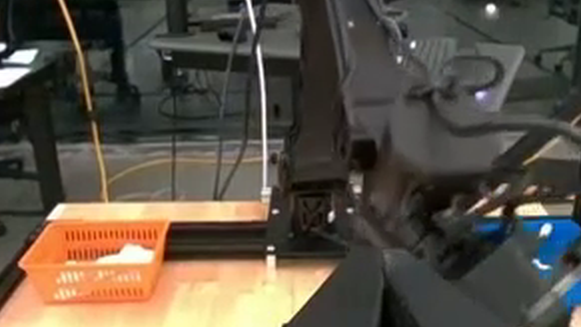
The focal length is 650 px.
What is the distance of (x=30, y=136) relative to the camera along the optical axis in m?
2.25

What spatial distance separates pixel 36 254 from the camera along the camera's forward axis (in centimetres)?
79.2

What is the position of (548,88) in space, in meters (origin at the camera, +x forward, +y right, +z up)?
(3.450, 1.403, 0.407)

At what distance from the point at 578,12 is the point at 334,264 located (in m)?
3.03

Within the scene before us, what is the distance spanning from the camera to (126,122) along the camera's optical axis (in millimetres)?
3491

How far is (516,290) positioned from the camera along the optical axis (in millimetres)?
370

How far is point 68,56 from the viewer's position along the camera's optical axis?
2401 millimetres

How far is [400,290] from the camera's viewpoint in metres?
0.09

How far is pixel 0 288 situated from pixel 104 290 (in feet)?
0.40

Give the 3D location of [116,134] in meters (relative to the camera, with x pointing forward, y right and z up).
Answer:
(3.486, -0.919, 0.154)

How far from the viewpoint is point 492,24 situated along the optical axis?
11.033 feet

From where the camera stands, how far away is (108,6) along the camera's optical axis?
3.28 m

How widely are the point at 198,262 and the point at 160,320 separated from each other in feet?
0.41

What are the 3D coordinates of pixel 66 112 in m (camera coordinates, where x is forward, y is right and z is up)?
(3.185, -1.079, 0.247)

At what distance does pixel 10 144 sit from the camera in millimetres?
2878

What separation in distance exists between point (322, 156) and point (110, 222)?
29.8cm

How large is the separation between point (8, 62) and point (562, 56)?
8.820 ft

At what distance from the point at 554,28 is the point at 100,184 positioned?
240.7 centimetres
